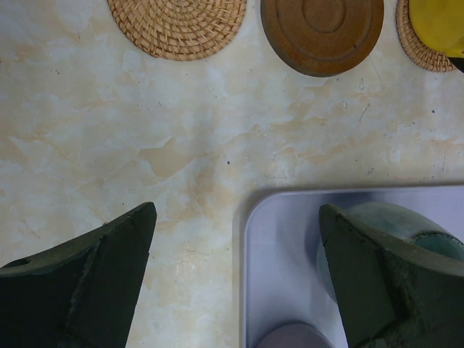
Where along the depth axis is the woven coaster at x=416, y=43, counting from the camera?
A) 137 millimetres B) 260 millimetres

B

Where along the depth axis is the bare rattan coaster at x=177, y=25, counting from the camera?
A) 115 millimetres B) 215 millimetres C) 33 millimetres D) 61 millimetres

B

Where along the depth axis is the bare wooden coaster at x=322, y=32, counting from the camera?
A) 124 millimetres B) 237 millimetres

B

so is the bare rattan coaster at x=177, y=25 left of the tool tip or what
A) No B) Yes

B

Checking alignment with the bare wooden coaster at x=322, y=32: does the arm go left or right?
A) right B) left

A

